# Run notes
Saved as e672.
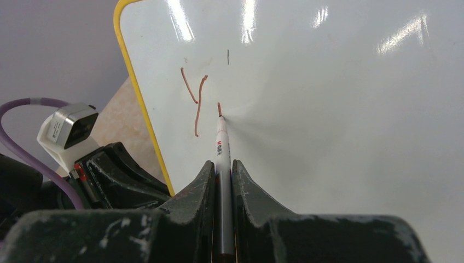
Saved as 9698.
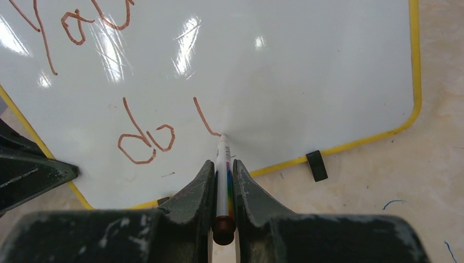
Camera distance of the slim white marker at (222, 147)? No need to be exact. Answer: 0.18 meters
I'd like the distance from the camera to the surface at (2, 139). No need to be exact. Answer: 0.24 meters
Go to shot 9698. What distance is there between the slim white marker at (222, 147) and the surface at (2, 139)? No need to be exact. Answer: 0.23 meters
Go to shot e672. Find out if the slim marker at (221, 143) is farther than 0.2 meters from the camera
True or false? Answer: false
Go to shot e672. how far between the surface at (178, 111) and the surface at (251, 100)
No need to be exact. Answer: 0.07 meters
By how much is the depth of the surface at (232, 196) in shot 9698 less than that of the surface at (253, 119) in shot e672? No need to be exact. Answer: 0.09 meters
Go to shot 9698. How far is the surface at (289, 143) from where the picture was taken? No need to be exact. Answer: 0.23 meters
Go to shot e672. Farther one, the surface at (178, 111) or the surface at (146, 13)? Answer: the surface at (178, 111)
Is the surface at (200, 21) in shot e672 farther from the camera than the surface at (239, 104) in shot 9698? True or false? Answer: false
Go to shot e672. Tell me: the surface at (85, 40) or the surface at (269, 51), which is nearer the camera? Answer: the surface at (269, 51)
